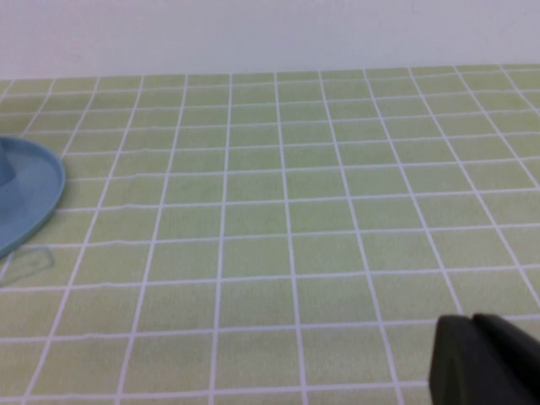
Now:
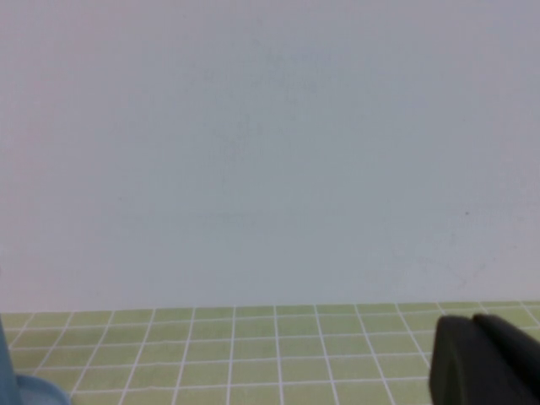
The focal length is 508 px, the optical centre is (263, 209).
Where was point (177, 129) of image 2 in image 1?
out of view
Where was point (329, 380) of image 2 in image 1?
[332, 143]
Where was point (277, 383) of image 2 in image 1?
[277, 145]
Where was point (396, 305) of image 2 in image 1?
[409, 69]
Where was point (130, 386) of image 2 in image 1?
[123, 149]
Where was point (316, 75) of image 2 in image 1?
out of view
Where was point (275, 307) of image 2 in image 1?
[276, 74]
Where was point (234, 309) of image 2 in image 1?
[230, 76]
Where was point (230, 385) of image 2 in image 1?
[229, 147]
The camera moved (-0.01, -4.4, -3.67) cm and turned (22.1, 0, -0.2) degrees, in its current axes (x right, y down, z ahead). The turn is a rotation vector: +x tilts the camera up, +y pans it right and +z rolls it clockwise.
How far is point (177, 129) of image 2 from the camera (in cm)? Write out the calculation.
In image 1: out of view, so can't triangulate
Estimated depth ≈ 52.7 cm
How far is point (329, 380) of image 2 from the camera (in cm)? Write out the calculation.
In image 1: (332, 143)
Lens distortion: small
Without the rotation = (332, 143) rotated by (-22.1, 0, 0.2) degrees = (334, 343)
Parallax in y = 343 - 380 = -37 px
Pixels from centre = 343 - 209 = 134 px
Depth = (focal length · move down - pixels from centre · move ahead) / parallax = (508 · (-4.4) - 134 · (-3.67)) / (-37) = (-2235.2 - (-491.78)) / (-37) = -1743.42 / (-37) = 47.1 cm
